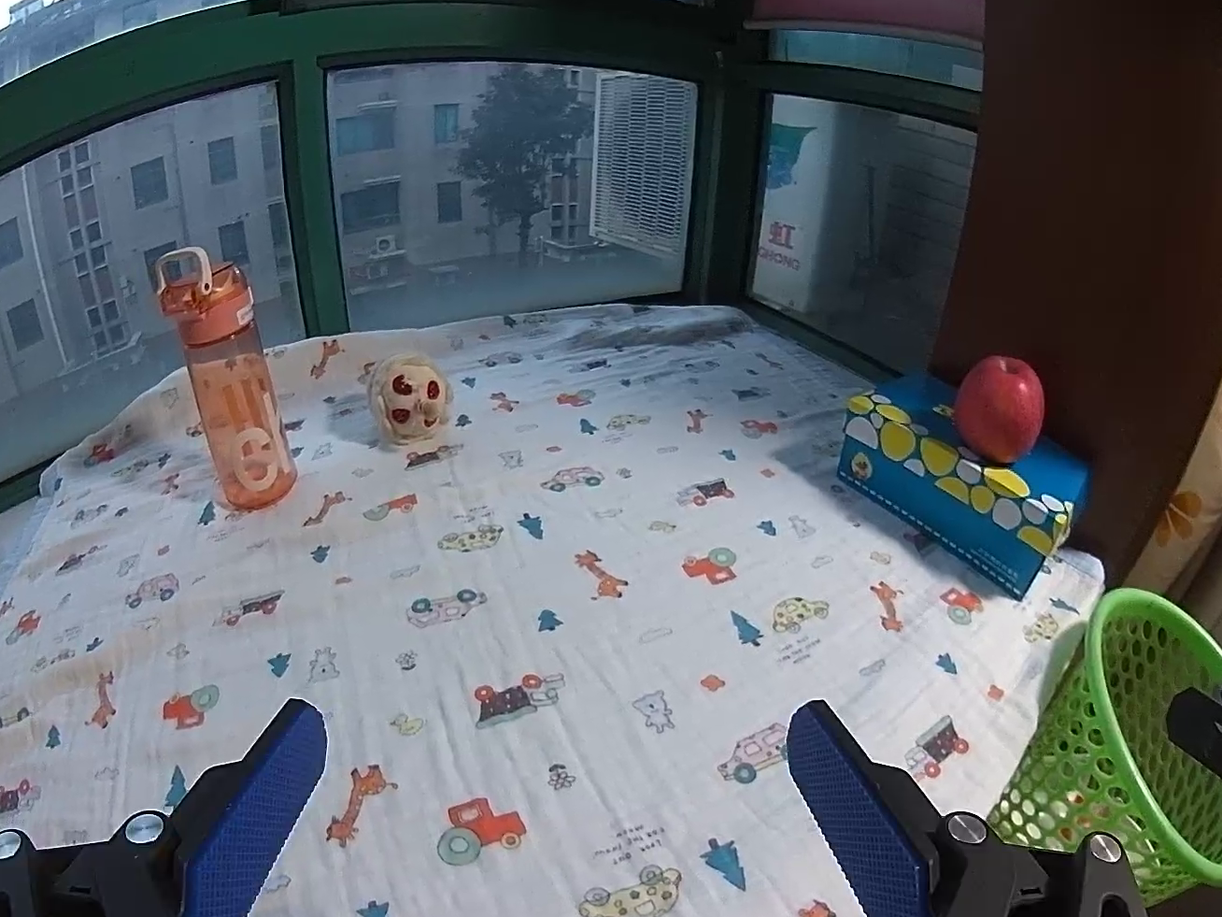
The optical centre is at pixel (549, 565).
Report the vector from the camera to the small soft toy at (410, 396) as three numbers in mm, with axes x right, y down, z forward. Answer: (-135, -134, 505)
xyz of the red apple relative to the camera, in mm, axes x right, y down, z forward. Answer: (341, -106, 336)
